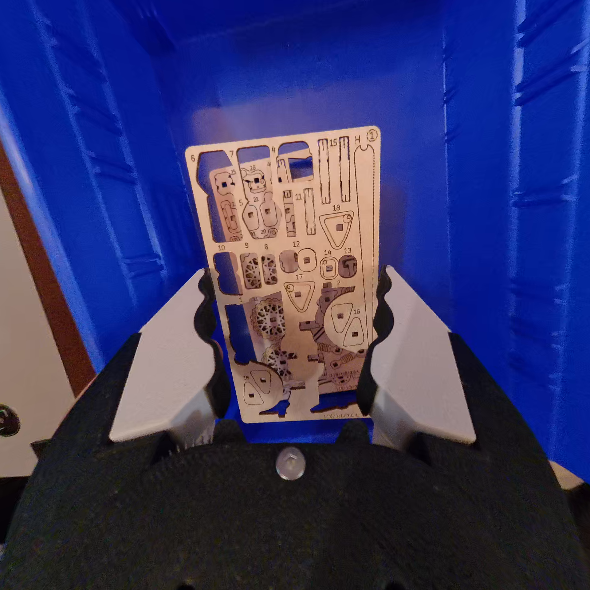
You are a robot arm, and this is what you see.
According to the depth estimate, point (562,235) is 10.9 centimeters from the camera.
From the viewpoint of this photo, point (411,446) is 6.2 centimeters away.
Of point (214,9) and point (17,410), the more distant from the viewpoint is point (17,410).
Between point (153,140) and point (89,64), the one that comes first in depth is point (89,64).
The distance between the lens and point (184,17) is 14.2 centimeters.
